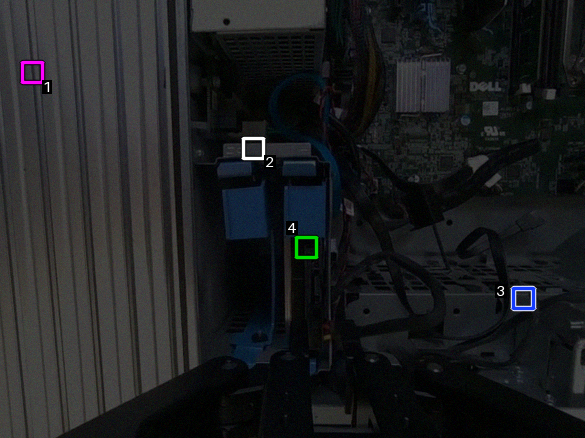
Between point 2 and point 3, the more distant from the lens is point 3.
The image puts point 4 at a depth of 19 cm.
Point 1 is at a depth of 34 cm.
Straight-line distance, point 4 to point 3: 16 cm.
